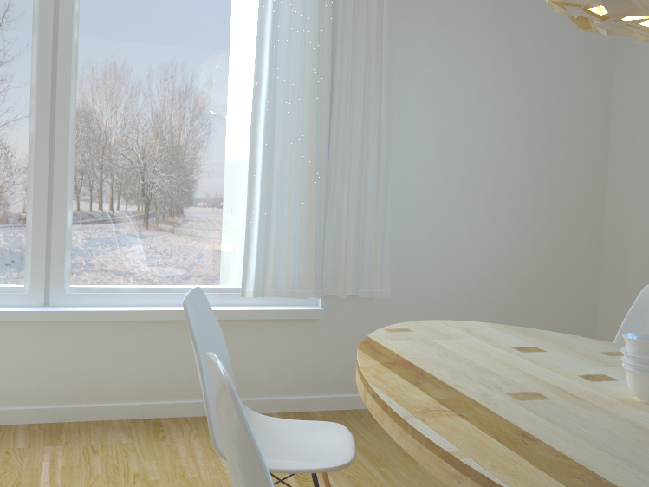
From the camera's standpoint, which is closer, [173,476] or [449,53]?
[173,476]

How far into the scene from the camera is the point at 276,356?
3970 millimetres

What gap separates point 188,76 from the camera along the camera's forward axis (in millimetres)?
3766

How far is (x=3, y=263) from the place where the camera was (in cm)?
359

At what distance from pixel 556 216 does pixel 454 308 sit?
804mm

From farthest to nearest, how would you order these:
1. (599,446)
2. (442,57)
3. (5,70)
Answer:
(442,57)
(5,70)
(599,446)

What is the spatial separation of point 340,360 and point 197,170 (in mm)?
1246

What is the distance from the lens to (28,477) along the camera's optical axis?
3011mm

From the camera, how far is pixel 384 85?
3.92 meters

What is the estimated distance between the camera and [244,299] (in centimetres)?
395

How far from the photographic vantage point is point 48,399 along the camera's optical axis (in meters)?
3.63

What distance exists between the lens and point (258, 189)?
377 centimetres

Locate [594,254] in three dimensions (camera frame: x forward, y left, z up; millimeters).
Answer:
(4517, -1565, -60)

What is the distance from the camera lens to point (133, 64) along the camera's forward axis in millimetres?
3678

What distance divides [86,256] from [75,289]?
17cm

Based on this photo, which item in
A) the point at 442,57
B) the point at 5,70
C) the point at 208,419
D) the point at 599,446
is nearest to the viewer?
the point at 599,446

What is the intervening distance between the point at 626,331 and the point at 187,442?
6.32 feet

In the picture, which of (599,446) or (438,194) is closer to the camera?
(599,446)

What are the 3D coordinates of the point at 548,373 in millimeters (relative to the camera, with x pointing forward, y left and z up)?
(2164, -619, -359)

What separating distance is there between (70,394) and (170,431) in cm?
51

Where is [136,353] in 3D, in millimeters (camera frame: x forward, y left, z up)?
(3740, 918, -538)

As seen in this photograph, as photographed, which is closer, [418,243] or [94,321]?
[94,321]

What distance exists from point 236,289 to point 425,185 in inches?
45.2
